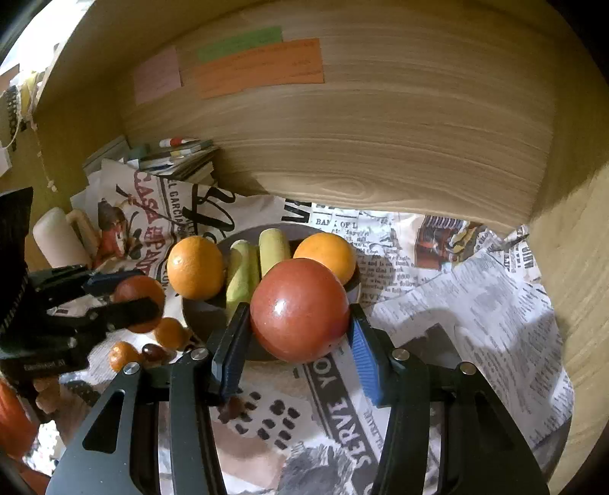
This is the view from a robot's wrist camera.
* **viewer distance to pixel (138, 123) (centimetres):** 35.8
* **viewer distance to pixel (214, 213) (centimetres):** 34.0
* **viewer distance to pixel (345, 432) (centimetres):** 14.1
